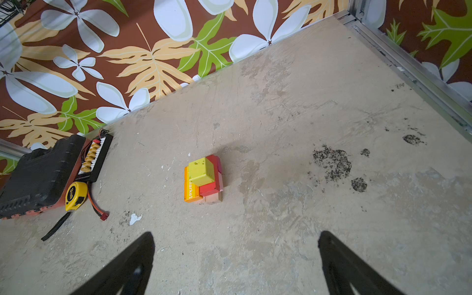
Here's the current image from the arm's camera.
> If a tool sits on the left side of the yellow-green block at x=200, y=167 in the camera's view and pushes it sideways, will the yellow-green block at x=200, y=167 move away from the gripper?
no
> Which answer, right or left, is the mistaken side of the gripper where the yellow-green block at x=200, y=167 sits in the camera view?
right
